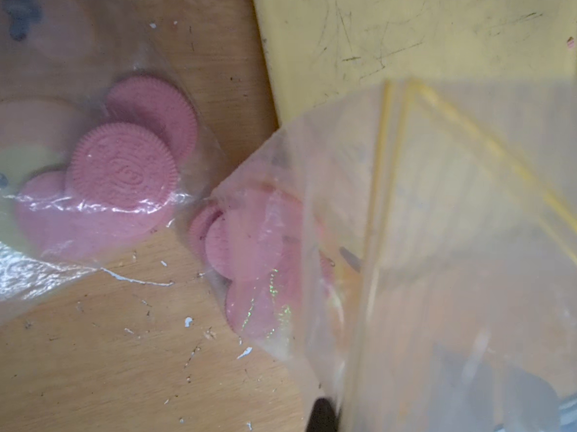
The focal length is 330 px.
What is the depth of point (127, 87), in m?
0.160
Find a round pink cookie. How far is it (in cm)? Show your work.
Location: (144, 100)
Edge pixels: (146, 127), (174, 86)
Apparent span = √((174 − 146)² + (127 − 86)²) = 50 px
Actual span ≈ 2.4 cm
Distance = focal length × actual span ÷ apparent span = 330 × 2.4 ÷ 50 = 15.8 cm
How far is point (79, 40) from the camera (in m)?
0.148
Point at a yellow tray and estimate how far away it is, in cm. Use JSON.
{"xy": [376, 5], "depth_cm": 18.2}
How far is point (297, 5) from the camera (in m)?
0.169
